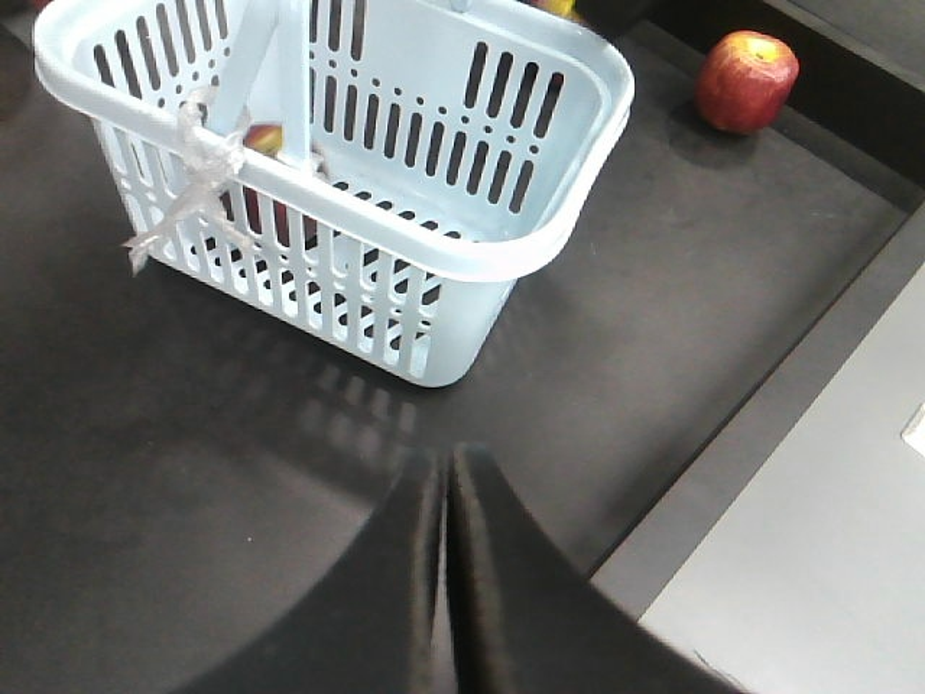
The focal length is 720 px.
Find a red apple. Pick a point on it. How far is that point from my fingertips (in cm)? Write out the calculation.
Where the fingertips would meet: pixel (447, 498), depth ≈ 12.0 cm
Red apple: pixel (746, 78), depth ≈ 57.7 cm
Ahead = object depth - fingertip depth = 57.7 - 12.0 = 45.7 cm
Right of the fingertips ≈ 23.9 cm
Down from the fingertips ≈ -22.2 cm
Straight-line distance = √(ahead² + right² + down²) = √(45.7² + 23.9² + (-22.2)²) = 56.1 cm
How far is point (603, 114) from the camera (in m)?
0.376
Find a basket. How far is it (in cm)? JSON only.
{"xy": [464, 123], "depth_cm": 46.1}
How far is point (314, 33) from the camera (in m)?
0.471
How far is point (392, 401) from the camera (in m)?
0.419
